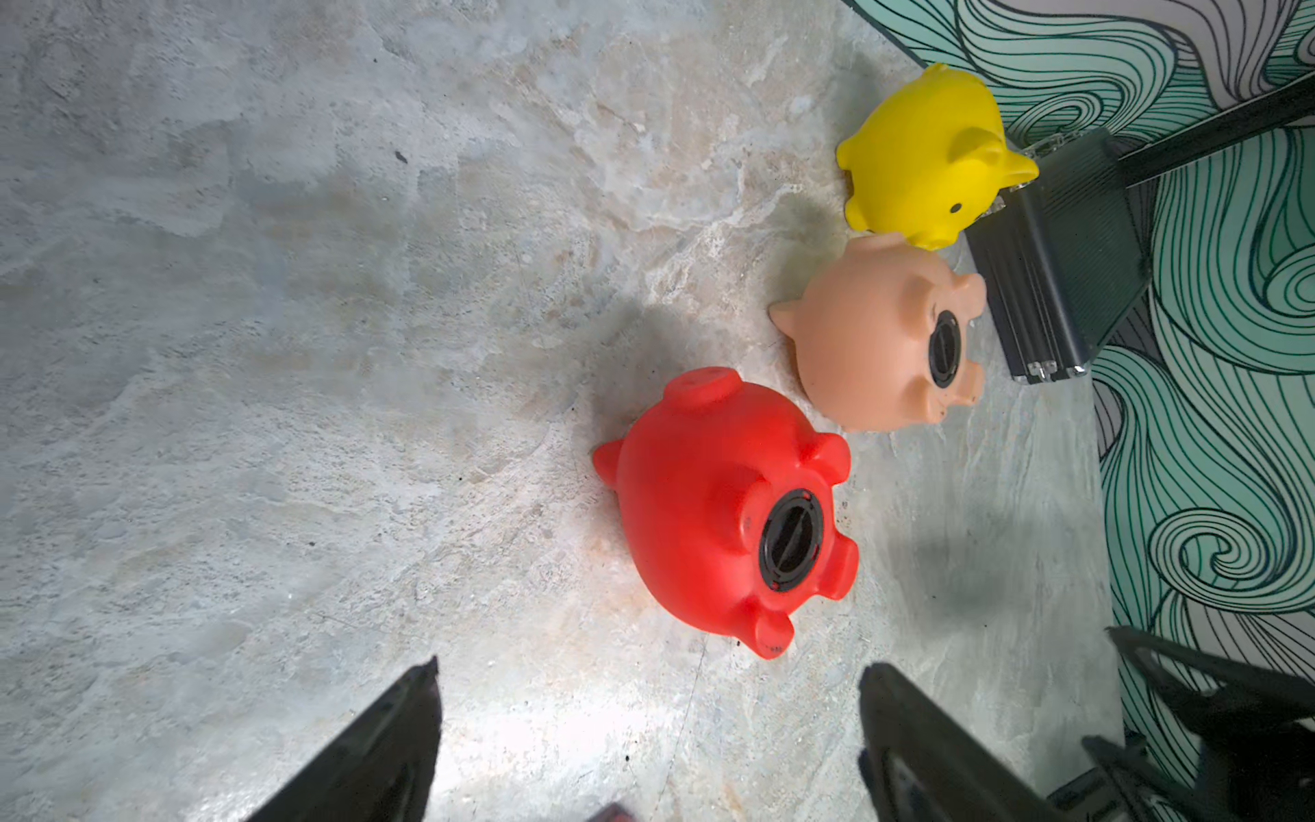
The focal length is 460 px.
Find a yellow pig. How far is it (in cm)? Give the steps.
Pixel: (929, 161)
Edges: (878, 106), (971, 223)
Span in the image = √((971 - 878)² + (223 - 106)²) = 149 px
Actual span ≈ 10.9 cm
Distance from the camera = focal length × actual span / span in the image = 460 × 10.9 / 149 = 33.7 cm
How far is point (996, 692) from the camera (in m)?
0.441
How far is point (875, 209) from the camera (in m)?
0.373
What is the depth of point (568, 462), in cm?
25.1
